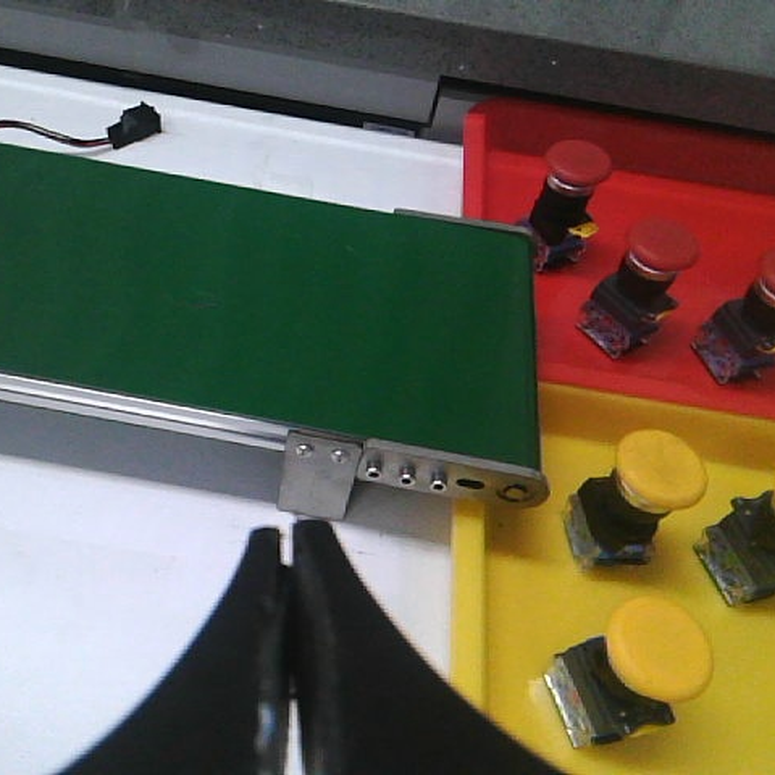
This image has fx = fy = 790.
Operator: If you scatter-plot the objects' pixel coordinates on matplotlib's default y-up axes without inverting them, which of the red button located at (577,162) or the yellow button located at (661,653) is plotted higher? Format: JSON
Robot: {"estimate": "the yellow button"}
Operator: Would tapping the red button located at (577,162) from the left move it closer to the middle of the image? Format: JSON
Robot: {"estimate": "no"}
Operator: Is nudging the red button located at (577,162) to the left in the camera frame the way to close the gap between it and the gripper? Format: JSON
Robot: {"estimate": "yes"}
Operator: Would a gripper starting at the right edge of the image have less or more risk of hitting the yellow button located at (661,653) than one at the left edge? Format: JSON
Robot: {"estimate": "more"}
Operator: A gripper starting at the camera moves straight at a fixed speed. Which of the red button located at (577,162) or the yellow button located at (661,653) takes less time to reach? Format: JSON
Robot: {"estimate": "the yellow button"}
